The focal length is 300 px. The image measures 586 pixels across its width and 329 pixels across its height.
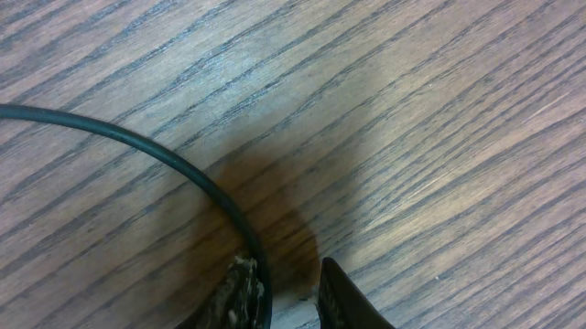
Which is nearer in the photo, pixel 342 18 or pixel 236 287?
pixel 236 287

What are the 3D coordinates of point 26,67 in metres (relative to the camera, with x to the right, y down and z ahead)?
(-0.078, -0.028, 0.087)

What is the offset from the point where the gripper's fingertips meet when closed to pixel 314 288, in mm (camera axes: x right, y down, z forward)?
(8, 8, 6)

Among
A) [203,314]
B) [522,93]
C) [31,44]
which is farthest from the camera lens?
[522,93]

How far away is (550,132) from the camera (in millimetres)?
110

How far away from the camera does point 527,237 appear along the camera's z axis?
4.34 inches

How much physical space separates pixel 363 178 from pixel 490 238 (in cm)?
5.4

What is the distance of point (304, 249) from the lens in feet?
0.327

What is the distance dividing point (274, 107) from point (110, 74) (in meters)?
0.051

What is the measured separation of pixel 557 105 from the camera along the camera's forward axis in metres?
0.110

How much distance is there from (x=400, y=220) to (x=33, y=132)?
120 mm

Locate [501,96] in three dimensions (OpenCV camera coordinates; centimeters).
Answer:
(7.6, -2.4, 10.7)

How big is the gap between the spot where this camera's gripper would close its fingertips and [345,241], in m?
0.022

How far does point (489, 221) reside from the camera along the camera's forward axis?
10.8 cm

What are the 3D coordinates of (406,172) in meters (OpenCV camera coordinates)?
(0.040, 0.003, 0.103)

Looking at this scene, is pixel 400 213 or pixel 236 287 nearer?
pixel 236 287

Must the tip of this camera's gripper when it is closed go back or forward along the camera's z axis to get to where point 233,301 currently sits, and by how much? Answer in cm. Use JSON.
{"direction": "back", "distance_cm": 2.9}

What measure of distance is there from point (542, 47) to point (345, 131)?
3.18 inches

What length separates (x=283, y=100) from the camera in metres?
0.097

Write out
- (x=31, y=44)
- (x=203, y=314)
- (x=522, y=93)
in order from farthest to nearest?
(x=522, y=93) → (x=31, y=44) → (x=203, y=314)

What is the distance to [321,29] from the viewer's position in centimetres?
9.7

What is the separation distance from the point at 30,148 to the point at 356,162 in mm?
101

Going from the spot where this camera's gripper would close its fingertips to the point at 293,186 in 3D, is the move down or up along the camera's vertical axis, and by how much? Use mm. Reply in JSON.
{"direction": "up", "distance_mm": 27}

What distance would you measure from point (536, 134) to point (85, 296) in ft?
0.539

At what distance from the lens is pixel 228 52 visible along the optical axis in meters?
0.094

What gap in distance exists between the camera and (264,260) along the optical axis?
98mm

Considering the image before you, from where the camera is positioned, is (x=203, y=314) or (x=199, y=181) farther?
(x=199, y=181)
